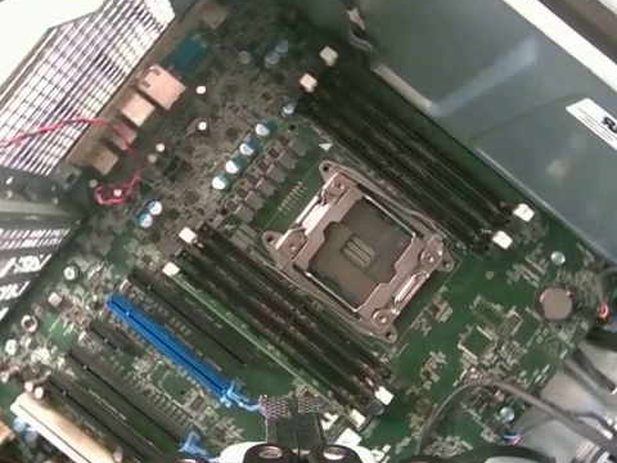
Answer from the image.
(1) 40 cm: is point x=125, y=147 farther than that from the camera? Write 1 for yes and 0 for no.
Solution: 0
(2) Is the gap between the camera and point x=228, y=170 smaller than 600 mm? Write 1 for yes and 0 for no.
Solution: 1
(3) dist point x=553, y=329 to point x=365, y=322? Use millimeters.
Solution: 118 mm.
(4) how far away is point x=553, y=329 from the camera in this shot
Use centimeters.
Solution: 32.7 cm.
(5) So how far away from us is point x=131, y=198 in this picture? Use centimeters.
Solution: 30.5 cm.
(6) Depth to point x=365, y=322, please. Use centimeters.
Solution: 31.4 cm.
